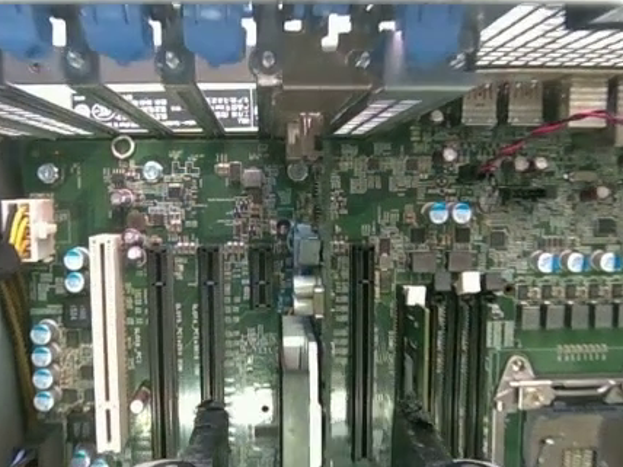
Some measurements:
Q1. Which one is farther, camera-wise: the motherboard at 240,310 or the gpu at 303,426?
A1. The motherboard.

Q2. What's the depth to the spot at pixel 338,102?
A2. About 14.5 centimetres.

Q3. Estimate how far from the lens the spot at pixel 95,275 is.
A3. About 21.6 centimetres.

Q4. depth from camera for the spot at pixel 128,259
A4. About 22.7 centimetres.

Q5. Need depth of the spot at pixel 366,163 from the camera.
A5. About 23.5 centimetres.

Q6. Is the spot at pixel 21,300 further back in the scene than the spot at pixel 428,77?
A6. Yes.

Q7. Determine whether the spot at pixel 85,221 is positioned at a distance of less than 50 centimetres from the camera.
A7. Yes.

